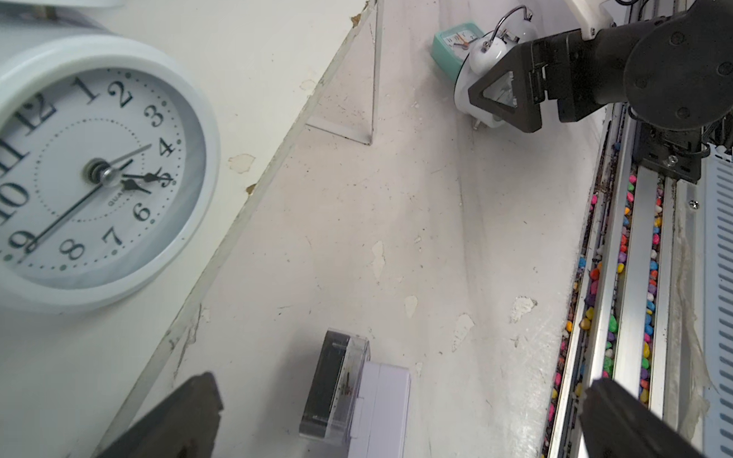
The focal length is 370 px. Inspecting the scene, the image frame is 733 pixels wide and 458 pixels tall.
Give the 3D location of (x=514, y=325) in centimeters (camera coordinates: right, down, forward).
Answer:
(12.7, 7.6, 32.0)

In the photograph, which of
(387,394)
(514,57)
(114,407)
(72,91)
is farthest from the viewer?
(514,57)

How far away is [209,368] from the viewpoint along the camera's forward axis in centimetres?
30.7

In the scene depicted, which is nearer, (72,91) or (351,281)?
(72,91)

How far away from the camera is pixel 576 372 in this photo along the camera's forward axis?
1.017 ft

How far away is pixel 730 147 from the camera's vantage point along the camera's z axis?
401 mm

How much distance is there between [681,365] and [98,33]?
1.389 ft

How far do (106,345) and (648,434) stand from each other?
6.70 inches

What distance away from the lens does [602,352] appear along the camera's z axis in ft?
1.024

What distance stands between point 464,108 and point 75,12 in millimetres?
341

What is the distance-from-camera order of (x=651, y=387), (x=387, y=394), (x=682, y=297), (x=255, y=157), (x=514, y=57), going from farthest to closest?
(x=682, y=297) → (x=651, y=387) → (x=514, y=57) → (x=387, y=394) → (x=255, y=157)

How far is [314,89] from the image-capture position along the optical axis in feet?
0.688

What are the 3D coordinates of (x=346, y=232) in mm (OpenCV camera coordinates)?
(-17, 2, 355)

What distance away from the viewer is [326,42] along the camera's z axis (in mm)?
226

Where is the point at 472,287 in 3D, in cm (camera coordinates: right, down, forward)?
(9.5, 4.7, 33.3)

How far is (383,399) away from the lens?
0.789 feet

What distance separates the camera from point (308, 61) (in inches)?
8.62

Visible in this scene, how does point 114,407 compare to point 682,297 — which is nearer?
point 114,407

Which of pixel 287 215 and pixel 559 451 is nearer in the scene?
pixel 559 451

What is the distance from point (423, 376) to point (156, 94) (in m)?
0.253

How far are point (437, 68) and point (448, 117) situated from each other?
76 mm

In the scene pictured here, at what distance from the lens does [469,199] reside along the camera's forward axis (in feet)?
1.217

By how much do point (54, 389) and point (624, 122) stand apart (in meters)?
0.530
